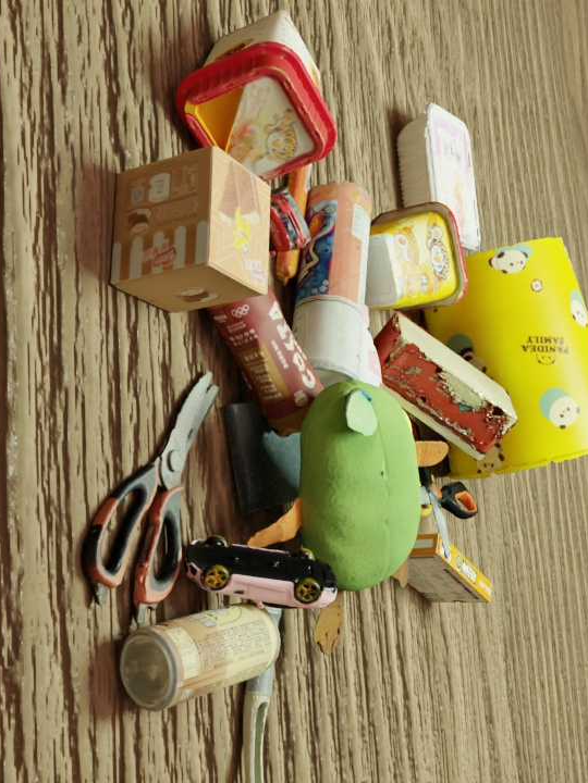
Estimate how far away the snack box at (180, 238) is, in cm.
76.7
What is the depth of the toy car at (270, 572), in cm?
78.0
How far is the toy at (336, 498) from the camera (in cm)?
86.7
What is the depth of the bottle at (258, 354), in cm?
85.4
